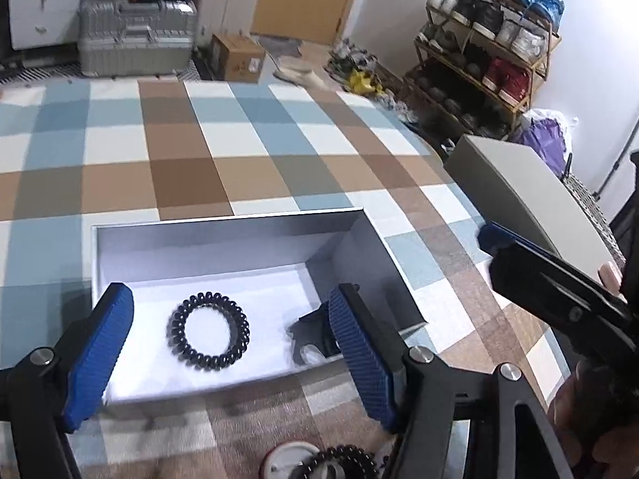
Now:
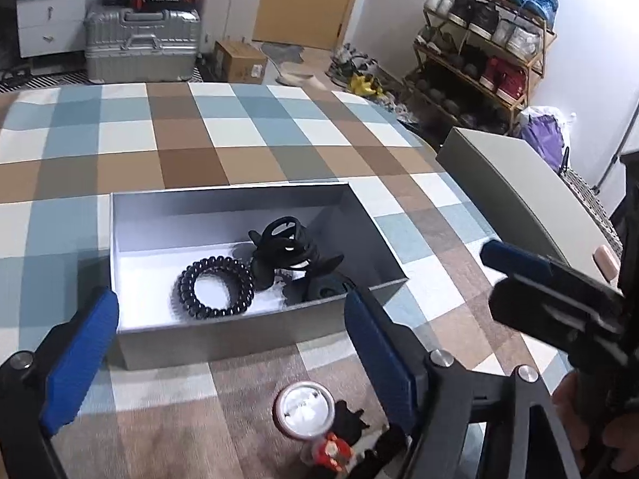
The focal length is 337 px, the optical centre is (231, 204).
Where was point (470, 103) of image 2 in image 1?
[471, 103]
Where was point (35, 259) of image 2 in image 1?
[15, 290]
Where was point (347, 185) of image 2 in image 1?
[361, 211]
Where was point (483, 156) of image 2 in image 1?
[493, 166]
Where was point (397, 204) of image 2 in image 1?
[408, 221]
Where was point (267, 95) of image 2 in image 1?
[269, 96]
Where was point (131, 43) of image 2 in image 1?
[125, 35]
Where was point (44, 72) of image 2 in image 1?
[36, 64]
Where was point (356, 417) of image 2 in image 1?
[362, 463]
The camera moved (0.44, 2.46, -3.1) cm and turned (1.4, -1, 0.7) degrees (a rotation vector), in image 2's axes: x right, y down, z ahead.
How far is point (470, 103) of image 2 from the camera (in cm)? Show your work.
Match in image 1: (471, 103)
Lens distortion: too large to triangulate
Depth by eye ~ 125.8 cm
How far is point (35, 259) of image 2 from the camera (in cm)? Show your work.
Match in image 1: (15, 290)
Lens distortion: too large to triangulate
Depth by eye ~ 22.9 cm
